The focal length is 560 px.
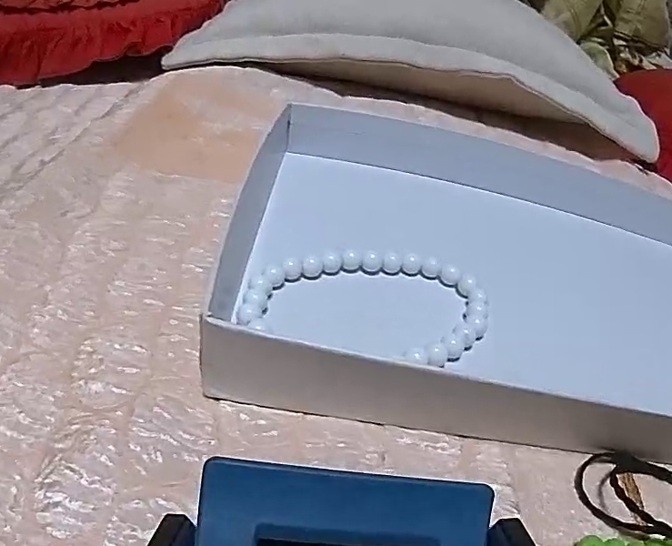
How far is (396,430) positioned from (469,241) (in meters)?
0.140

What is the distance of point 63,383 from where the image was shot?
17.2cm

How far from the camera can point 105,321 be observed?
20.0 centimetres

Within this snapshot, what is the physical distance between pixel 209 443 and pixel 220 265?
0.060 metres

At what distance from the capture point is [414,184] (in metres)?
0.334

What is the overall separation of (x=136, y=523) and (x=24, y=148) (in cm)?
27.9

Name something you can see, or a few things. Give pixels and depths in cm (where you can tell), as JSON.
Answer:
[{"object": "shallow white box", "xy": [530, 415], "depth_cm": 17.3}, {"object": "white bead bracelet", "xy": [376, 301]}]

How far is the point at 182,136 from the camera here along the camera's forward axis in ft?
1.098

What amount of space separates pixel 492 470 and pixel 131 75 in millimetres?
440

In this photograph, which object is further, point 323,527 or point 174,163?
point 174,163

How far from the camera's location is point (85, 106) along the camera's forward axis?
380 mm

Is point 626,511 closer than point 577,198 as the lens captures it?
Yes

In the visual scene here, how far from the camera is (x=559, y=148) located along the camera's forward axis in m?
0.463

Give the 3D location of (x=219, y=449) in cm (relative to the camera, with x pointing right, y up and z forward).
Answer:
(-3.6, -5.3, 16.2)

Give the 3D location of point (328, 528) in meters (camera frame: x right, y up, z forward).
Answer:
(-0.002, -0.050, 0.102)

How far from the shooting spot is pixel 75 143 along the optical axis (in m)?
0.294

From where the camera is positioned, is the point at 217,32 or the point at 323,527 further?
the point at 217,32

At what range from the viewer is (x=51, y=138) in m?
0.332
